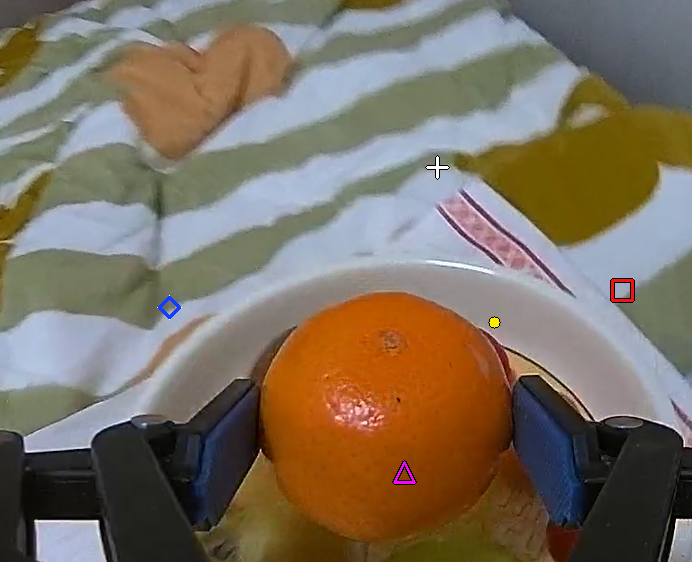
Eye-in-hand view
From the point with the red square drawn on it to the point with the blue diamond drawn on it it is 37.2 cm.
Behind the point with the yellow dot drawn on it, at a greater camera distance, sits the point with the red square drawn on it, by 16.6 cm.
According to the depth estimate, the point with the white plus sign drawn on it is 59.8 cm from the camera.
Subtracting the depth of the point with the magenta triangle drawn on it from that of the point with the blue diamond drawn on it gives 47.1 cm.
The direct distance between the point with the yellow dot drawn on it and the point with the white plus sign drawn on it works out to 33.7 cm.
